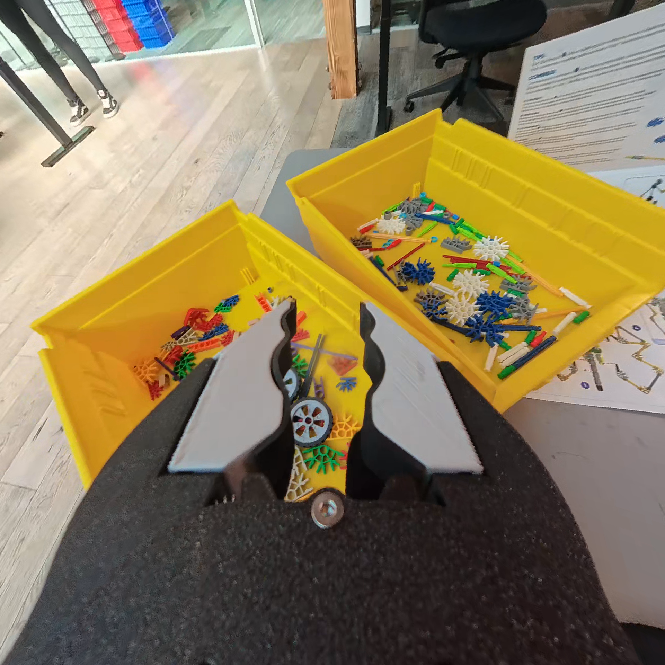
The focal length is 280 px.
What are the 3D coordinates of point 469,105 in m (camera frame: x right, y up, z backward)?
(0.895, 1.477, -1.818)

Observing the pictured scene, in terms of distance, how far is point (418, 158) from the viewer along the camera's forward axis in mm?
364

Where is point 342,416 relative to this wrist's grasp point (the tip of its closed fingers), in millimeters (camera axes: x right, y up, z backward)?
(9, -94, -114)

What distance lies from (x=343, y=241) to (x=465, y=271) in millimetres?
167

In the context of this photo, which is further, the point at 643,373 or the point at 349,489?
the point at 643,373

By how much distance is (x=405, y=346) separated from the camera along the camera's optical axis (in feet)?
0.34

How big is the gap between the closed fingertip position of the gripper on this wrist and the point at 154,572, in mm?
124

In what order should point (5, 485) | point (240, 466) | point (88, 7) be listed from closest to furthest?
point (240, 466)
point (5, 485)
point (88, 7)

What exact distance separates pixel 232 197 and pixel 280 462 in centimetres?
185.8

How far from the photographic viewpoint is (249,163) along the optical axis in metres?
1.80

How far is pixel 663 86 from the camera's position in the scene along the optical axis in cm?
25.4

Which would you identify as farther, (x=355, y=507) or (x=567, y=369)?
(x=567, y=369)

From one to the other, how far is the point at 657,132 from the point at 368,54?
10.391 ft

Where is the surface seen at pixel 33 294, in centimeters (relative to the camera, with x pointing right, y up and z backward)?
(-152.6, 19.3, -142.2)

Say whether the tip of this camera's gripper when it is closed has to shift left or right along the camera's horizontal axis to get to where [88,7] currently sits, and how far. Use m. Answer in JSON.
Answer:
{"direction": "left", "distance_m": 2.644}

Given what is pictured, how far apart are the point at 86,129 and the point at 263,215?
3115 mm

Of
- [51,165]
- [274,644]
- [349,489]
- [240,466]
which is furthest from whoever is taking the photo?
[51,165]

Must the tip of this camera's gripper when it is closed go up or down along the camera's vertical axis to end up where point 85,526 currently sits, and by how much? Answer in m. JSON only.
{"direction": "down", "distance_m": 0.051}

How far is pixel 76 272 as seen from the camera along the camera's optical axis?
1470 mm

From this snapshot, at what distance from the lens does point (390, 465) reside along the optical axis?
0.07 m

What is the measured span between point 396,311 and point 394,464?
169 millimetres

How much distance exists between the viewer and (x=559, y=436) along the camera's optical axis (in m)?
0.24

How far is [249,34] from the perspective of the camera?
3.13 metres

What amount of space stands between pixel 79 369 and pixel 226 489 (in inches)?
10.44

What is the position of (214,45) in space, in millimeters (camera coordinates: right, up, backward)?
(-1306, 3183, -3098)

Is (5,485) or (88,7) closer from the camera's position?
(5,485)

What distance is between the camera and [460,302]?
1.009 feet
